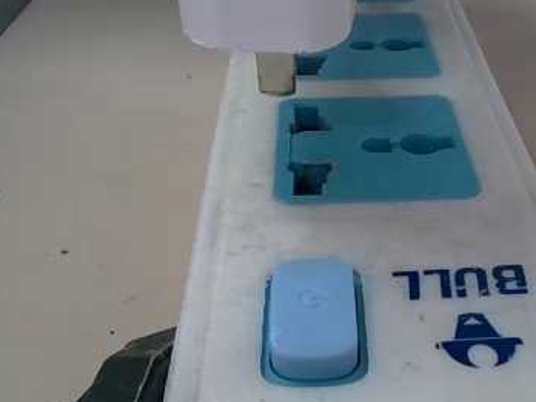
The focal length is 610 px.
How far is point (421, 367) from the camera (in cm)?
7.0
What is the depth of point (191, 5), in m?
0.074
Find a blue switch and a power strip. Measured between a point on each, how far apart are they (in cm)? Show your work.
Blue switch: at (311, 325), depth: about 7.1 cm
Power strip: at (399, 379), depth: about 6.9 cm
Gap in the image plane: about 1.2 cm
Depth gap = 7.1 - 6.9 = 0.2 cm
Total distance = sqrt(gap in the image plane^2 + depth gap^2) = sqrt(1.2^2 + 0.2^2) = 1.2 cm
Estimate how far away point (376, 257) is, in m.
0.082
